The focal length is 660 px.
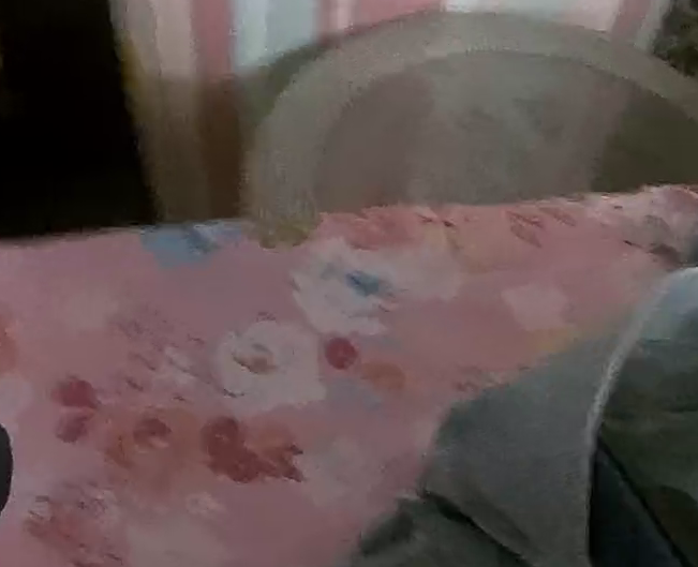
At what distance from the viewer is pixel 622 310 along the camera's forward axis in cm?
23.6

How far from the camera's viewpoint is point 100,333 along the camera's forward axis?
0.695 ft

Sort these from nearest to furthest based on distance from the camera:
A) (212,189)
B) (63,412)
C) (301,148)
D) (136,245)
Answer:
(63,412), (136,245), (301,148), (212,189)

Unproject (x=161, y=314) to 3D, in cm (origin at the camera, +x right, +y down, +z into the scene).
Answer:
(-6.3, 1.1, 21.9)

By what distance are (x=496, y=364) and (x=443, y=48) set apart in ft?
1.677

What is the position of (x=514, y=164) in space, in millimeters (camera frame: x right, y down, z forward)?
(182, -127, 701)

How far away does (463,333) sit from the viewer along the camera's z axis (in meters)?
0.226

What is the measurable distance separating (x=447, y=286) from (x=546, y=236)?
4.9 centimetres

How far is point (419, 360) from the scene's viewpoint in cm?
21.9

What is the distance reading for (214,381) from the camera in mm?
207

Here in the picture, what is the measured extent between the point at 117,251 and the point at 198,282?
34 mm

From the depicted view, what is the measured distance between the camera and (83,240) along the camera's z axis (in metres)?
0.234

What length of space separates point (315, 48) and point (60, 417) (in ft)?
1.981

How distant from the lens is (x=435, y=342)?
0.733ft

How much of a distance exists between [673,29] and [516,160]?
0.323 m

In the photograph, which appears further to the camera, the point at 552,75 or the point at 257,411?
the point at 552,75

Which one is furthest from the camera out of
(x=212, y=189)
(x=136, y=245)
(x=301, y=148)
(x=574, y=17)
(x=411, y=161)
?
(x=212, y=189)

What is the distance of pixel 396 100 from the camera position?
62.0 centimetres

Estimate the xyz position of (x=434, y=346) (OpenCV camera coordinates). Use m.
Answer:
(0.029, 0.021, 0.222)

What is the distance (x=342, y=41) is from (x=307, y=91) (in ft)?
0.502

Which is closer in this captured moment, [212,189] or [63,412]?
[63,412]

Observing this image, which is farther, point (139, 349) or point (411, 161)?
point (411, 161)

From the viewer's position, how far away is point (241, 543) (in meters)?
0.178
